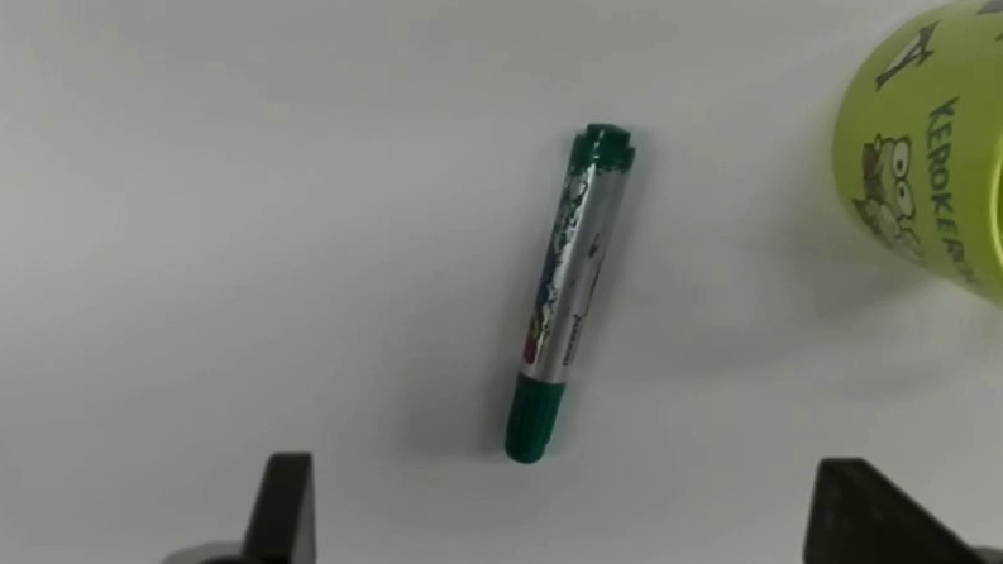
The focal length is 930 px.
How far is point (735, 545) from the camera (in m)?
0.360
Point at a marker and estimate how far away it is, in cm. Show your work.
Position in the image: (568, 286)
Edges: (525, 463), (609, 125)
Apparent size = √((609 - 525)² + (463 - 125)²) = 348 px
Physical size ≈ 12.0 cm
Depth = focal length × physical size / apparent size = 930 × 12.0 / 348 = 32.1 cm
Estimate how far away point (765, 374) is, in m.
0.334
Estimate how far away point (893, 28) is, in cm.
29.1
